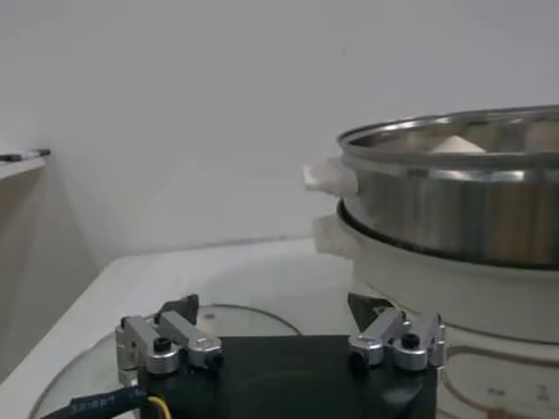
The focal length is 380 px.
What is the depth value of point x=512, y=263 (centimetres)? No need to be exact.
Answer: Approx. 24cm.
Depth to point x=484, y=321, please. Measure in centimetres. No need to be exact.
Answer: Approx. 27cm.
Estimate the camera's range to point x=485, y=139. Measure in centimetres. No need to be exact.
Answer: Approx. 46cm.
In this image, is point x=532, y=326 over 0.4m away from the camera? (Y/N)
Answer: N.
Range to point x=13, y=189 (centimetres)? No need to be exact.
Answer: Approx. 68cm.
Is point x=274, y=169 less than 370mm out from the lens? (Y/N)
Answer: N.
